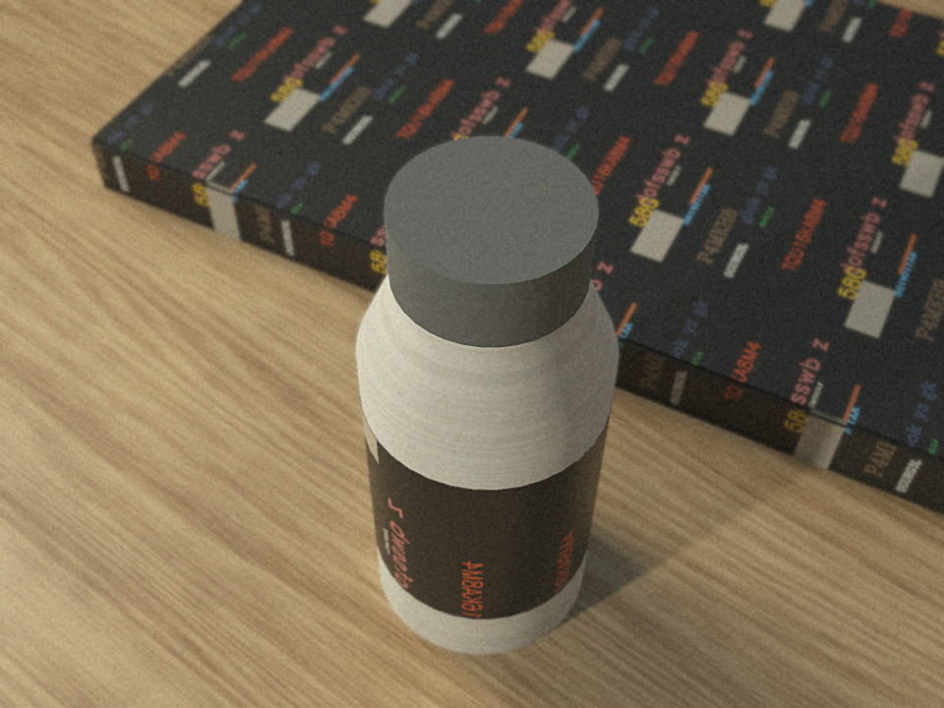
The camera's distance to the surface at [357, 408] is greater than its distance to the bottle located at [486, 391] by 3.8 inches.
The camera sees the surface at [617, 448] at a depth of 10.1 inches.
The surface at [91, 66] and the bottle located at [486, 391] are 9.0 inches apart.
Taking depth into account, the surface at [357, 408] and the surface at [607, 604] are 2.8 inches apart.
Depth comparison of the surface at [562, 209] and the surface at [91, 66]: the farther is the surface at [91, 66].
Looking through the camera, the surface at [193, 89] is about 12.1 inches away.
The segment joining the surface at [562, 209] and the surface at [617, 448] has a length of 4.1 inches.
